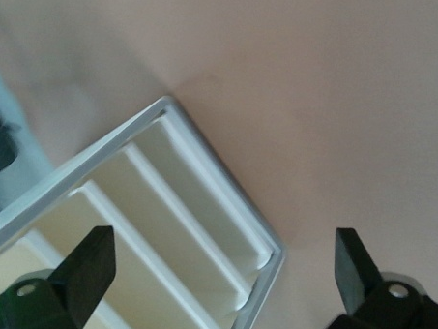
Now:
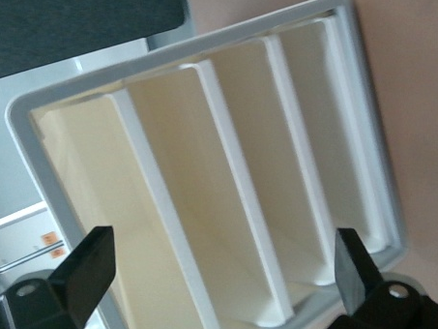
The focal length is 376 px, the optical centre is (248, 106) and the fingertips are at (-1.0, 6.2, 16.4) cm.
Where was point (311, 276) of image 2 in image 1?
[231, 305]
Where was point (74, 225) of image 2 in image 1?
out of view
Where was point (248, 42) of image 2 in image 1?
[113, 155]
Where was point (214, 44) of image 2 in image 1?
[91, 166]
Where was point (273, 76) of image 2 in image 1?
[141, 172]
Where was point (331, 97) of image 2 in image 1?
[188, 169]
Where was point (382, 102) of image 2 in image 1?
[223, 158]
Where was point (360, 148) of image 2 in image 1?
[223, 196]
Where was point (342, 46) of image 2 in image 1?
[181, 132]
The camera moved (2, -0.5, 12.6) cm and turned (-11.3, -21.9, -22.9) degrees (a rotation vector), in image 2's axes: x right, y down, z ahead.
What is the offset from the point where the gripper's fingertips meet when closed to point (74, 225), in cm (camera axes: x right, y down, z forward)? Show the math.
Same point in image 1: out of view, so can't triangulate
Depth ≈ 25.8 cm
Right of the camera = (x - centre x) · depth / focal length = (74 - 248) · 25.8 / 376 = -11.9 cm
Down from the camera = (y - centre y) · depth / focal length = (225 - 106) · 25.8 / 376 = 8.2 cm
Offset = (right, down, depth) - fingertips = (-11.9, 8.2, 25.8) - (-1.0, 6.2, 16.4) = (-10.9, 2.0, 9.4) cm
Would closing now pinch that exact spot? no
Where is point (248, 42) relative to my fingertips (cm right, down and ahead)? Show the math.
Same point in image 1: (113, 155)
Lens distortion: small
Corrected for the turn = (113, 155) rotated by (11.3, 21.9, 22.9) degrees = (265, 55)
Parallax in x = 265 - 248 = 17 px
Pixels from centre = 265 - 248 = 17 px
Depth = (focal length · move right - pixels from centre · move ahead) / parallax = (376 · 2 - 17 · 12.6) / 17 = (752 - 214.2) / 17 = 537.8 / 17 = 31.6 cm
Right of the camera = (x - centre x) · depth / focal length = (248 - 248) · 31.6 / 376 = 0.0 cm
Down from the camera = (y - centre y) · depth / focal length = (42 - 106) · 31.6 / 376 = -5.4 cm
Offset = (right, down, depth) - fingertips = (0.0, -5.4, 31.6) - (-1.0, 6.2, 16.4) = (1.0, -11.6, 15.2) cm
Would closing now pinch that exact spot? no
